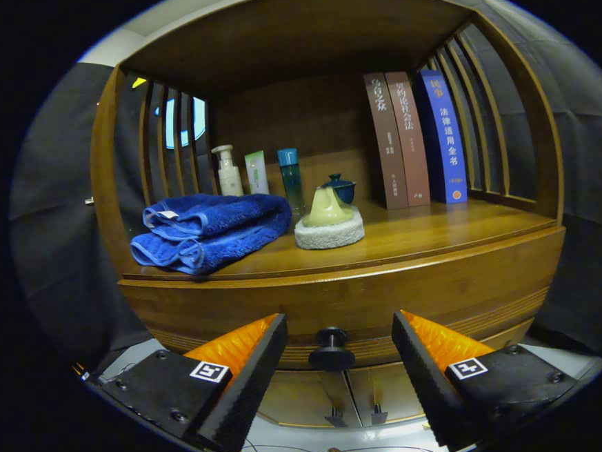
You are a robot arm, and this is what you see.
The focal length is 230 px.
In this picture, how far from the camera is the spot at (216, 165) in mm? Approx. 501 mm.
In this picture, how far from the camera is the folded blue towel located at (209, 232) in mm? Approx. 216 mm.
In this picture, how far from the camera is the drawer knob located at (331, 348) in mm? Approx. 134 mm.
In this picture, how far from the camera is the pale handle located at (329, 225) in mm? Approx. 215 mm.
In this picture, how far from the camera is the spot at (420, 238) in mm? Approx. 188 mm.
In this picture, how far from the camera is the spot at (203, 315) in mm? Approx. 187 mm.
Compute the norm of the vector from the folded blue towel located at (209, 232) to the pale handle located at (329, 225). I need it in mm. Approx. 120 mm.
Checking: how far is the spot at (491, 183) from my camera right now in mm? Approx. 250 mm.
